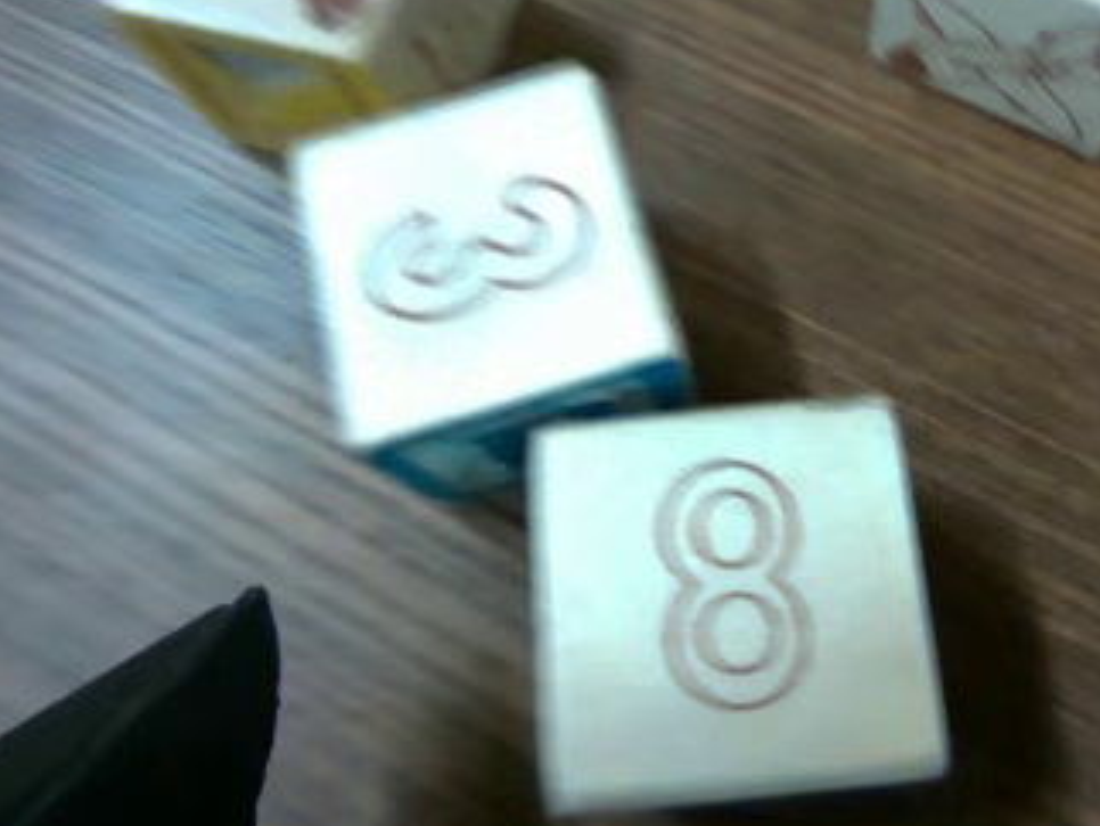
The cream cube at (736, 650) is approximately 32 mm in width.
The camera is separated from the cream cube at (736, 650) by 89 mm.
